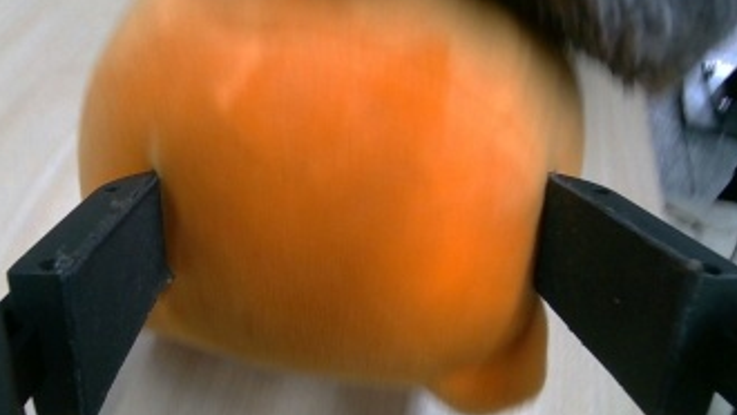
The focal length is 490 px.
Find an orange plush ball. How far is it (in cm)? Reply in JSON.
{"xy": [333, 157], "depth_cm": 7.4}
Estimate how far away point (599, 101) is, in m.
0.218
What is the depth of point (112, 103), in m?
0.090
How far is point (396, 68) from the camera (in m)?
0.073
